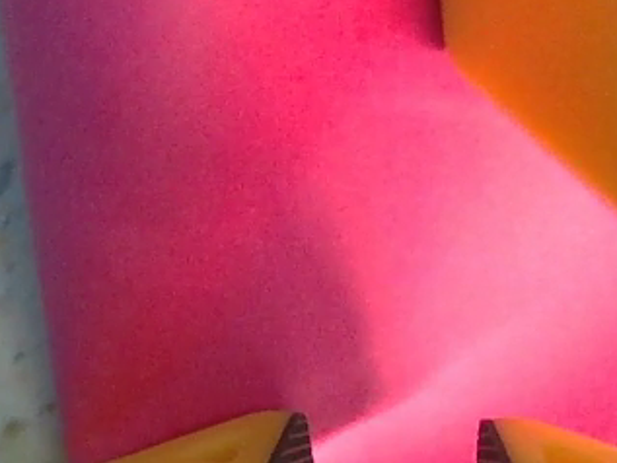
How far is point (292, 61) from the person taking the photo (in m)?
0.080

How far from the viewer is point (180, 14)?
0.073m

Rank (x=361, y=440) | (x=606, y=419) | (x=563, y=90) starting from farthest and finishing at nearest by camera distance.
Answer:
(x=606, y=419) → (x=361, y=440) → (x=563, y=90)

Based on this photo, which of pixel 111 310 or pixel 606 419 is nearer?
pixel 111 310

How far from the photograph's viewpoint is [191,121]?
0.251 ft

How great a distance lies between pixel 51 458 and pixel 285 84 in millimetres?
45

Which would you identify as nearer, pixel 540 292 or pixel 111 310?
pixel 111 310

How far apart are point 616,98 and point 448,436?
2.40 inches

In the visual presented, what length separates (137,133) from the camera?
7.4 cm

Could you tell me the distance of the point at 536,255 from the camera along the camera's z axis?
0.108m

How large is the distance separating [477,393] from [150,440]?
4.8 cm

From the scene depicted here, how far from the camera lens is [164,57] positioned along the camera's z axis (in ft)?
0.241

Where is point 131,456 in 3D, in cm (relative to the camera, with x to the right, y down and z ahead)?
(-1.8, 2.3, 8.0)

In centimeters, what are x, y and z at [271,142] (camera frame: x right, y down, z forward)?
(-0.4, -1.0, 8.2)

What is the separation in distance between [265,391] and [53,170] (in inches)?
1.42

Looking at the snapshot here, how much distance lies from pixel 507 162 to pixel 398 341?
0.028 metres

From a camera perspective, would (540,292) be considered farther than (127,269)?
Yes

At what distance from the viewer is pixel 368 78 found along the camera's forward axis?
8.6 centimetres

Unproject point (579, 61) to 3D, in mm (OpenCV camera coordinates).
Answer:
(25, -16, 68)

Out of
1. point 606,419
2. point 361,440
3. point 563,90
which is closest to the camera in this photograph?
point 563,90

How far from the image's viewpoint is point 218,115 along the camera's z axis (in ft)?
0.256

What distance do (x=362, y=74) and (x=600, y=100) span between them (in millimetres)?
28

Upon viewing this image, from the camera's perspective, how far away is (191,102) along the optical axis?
0.076 meters
